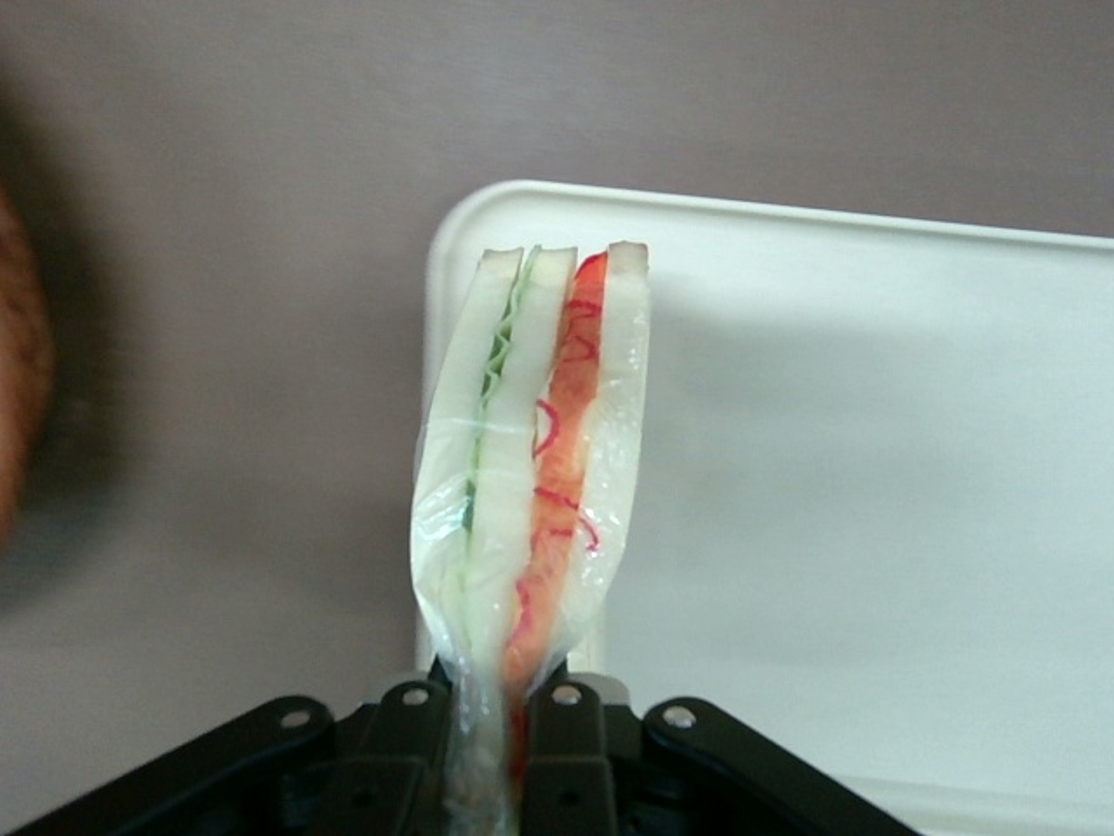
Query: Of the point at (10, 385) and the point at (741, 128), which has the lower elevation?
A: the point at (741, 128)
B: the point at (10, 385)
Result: A
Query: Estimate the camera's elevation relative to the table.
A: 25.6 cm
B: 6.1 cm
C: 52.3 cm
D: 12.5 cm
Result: A
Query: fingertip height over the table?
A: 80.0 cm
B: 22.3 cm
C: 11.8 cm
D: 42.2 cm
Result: C
